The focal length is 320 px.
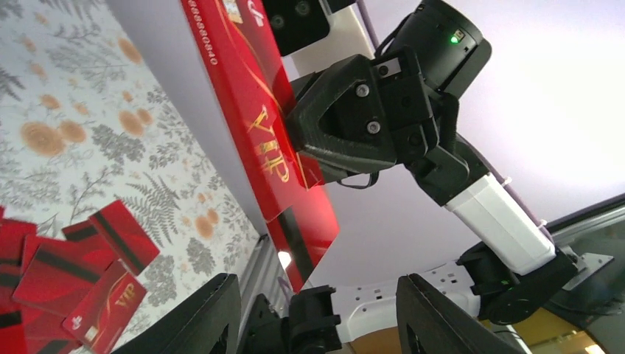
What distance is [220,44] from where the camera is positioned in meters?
0.102

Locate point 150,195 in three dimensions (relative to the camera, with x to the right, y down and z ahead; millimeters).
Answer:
(-230, 28, 447)

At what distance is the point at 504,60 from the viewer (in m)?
0.592

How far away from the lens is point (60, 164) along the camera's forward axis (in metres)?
0.342

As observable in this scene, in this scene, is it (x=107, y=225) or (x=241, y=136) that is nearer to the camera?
(x=241, y=136)

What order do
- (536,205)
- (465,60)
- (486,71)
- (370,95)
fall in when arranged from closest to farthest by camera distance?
(370,95) → (465,60) → (486,71) → (536,205)

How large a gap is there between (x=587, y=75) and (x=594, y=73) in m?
0.011

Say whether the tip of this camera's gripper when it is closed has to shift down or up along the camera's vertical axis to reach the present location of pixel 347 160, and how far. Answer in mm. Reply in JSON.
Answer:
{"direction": "up", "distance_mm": 42}

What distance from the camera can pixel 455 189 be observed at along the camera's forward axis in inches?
11.57

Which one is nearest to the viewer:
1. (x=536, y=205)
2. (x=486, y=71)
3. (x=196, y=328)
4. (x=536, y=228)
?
(x=196, y=328)

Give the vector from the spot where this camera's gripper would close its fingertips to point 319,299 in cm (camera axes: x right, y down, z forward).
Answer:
(0.6, 14.3, 36.1)

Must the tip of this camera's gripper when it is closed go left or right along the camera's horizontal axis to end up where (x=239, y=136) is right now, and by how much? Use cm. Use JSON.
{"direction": "left", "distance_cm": 2.7}

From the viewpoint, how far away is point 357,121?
17.9 centimetres

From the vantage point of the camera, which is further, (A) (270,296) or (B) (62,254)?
(A) (270,296)

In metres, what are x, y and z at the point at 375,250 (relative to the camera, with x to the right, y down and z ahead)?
(0.149, 0.179, 0.770)

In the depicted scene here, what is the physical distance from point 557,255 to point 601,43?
0.451 metres

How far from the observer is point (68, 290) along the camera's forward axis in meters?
0.291

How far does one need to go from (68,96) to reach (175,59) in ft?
0.940

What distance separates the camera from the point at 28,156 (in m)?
0.315

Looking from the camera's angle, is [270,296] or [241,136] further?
[270,296]

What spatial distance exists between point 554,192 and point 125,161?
810 millimetres

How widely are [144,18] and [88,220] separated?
468 millimetres

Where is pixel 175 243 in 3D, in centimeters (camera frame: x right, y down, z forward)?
(-19.6, 9.5, 44.8)

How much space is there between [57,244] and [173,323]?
1.056 feet

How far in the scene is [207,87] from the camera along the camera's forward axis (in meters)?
0.659

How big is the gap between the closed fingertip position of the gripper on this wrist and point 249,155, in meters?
0.049

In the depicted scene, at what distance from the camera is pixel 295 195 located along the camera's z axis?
12.3 centimetres
